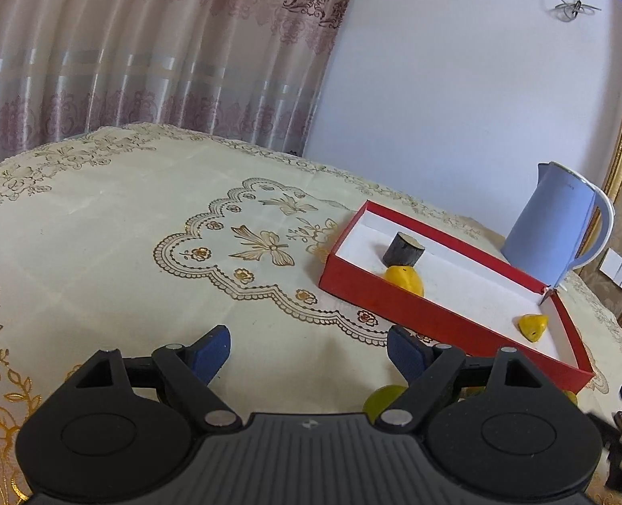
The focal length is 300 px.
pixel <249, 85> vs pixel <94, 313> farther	Pixel <249, 85>
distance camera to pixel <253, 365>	0.16 m
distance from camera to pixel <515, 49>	0.74 m
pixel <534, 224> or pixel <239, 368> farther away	Pixel <534, 224>
